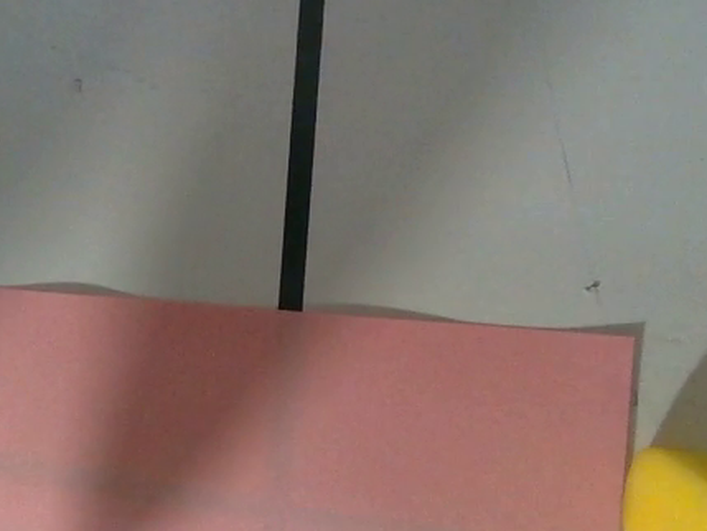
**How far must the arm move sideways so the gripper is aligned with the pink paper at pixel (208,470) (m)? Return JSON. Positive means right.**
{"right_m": -0.015}

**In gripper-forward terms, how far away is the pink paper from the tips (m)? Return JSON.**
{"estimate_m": 0.012}

